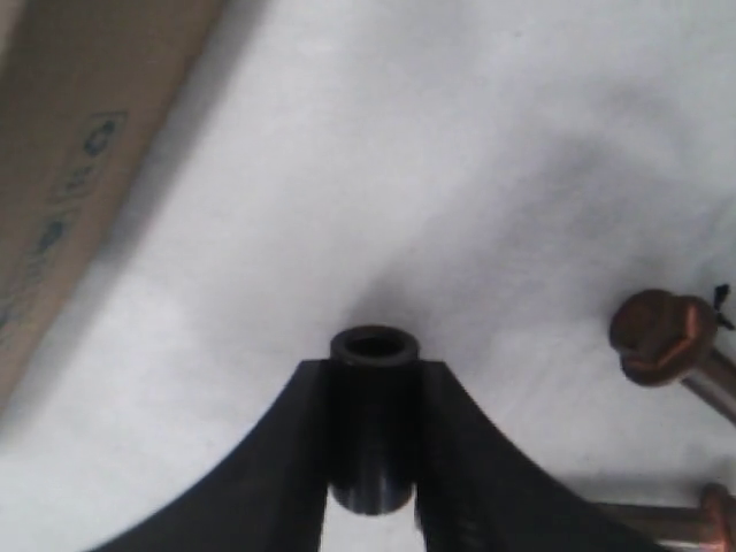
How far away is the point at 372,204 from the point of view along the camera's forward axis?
119 millimetres

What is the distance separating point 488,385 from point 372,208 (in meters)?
0.05

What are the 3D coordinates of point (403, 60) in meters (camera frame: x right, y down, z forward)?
(0.007, -0.036, 0.108)

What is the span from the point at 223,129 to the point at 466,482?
8.3cm

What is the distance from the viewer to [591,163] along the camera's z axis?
4.32 inches

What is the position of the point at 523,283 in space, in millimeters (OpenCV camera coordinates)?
(33, 7, 119)

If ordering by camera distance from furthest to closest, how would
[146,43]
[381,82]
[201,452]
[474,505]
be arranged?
1. [201,452]
2. [381,82]
3. [146,43]
4. [474,505]

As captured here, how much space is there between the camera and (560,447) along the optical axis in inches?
5.12

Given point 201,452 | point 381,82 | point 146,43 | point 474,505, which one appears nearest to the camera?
point 474,505

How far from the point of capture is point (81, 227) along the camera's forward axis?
11.3 cm

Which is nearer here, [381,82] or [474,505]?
[474,505]

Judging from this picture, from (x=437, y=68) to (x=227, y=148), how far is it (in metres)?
0.05

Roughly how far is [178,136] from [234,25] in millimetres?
26

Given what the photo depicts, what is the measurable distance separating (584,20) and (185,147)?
8.2 cm

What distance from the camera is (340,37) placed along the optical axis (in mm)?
109

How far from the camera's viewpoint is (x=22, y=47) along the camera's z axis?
66 mm

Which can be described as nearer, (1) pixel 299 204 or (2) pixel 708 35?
(2) pixel 708 35

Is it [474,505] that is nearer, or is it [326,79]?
[474,505]

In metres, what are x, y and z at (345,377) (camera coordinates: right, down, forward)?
(-0.004, 0.023, 0.102)

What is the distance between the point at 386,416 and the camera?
10.3 centimetres

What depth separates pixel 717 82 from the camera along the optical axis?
10.2 centimetres

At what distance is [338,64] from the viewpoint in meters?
0.11

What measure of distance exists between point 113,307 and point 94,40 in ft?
0.24
